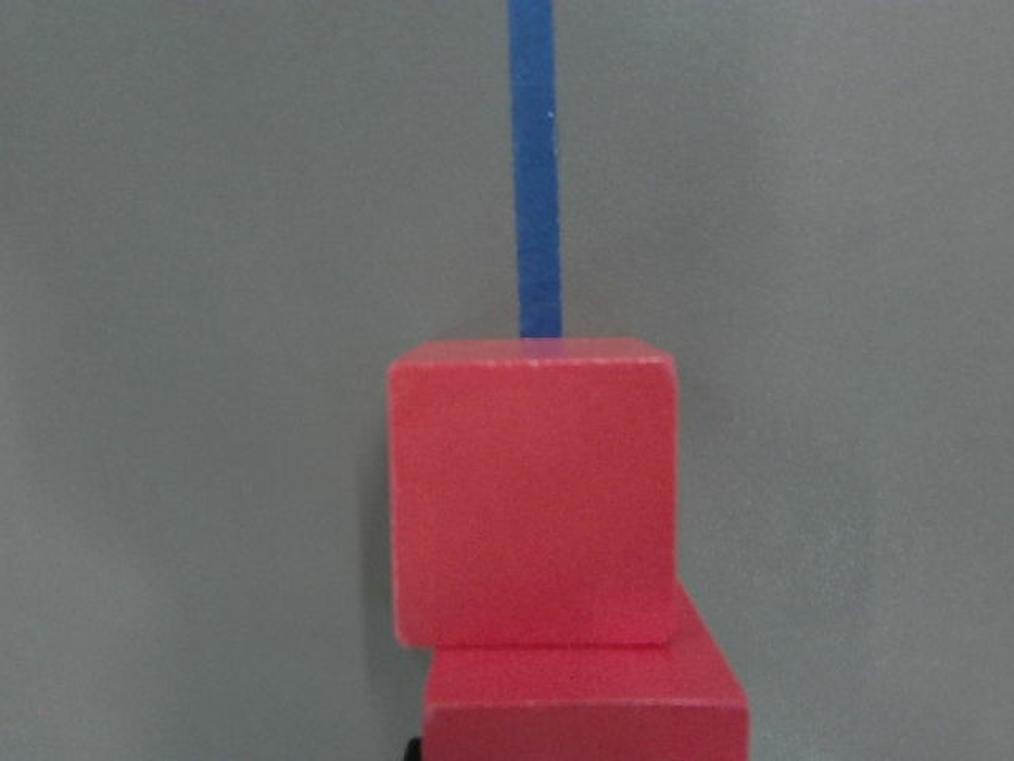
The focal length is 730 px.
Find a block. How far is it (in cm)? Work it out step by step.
Position in the image: (533, 447)
Edges: (392, 494), (674, 490)
Span in the image = √((674 - 392)² + (494 - 490)²) = 282 px
Actual span ≈ 4.7 cm
Distance = focal length × actual span / span in the image = 730 × 4.7 / 282 = 12.2 cm
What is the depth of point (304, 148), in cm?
16.6
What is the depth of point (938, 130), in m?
0.161
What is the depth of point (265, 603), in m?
0.182
